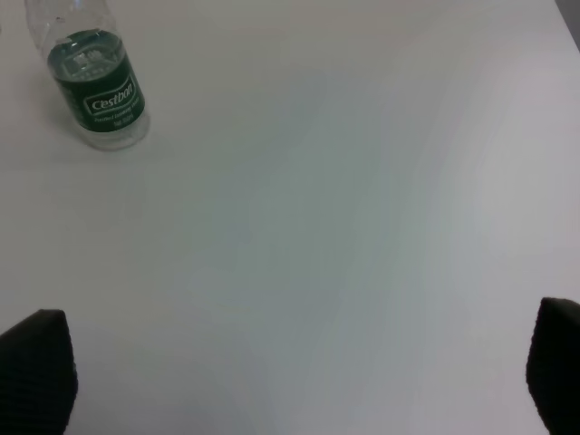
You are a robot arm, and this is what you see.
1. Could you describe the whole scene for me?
A clear plastic bottle with a green label stands near the top left of a plain, pale tabletop. The rest of the surface is mostly empty. Two dark gripper fingers poke in from the lower left and right edges.
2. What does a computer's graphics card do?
It handles the work of producing the images shown on the screen.
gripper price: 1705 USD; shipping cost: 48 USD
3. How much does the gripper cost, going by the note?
The gripper costs 1705 USD.
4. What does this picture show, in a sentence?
It shows a green-labelled plastic bottle on a pale, nearly bare surface, with the dark tips of a gripper at either side.
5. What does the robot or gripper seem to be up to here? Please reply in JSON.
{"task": "unclear, possibly getting ready to reach for the bottle", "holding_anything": false}
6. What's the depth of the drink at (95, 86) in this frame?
37.7 centimetres
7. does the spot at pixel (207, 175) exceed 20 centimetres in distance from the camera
Yes
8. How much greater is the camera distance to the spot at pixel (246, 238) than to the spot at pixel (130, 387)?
6.0 centimetres
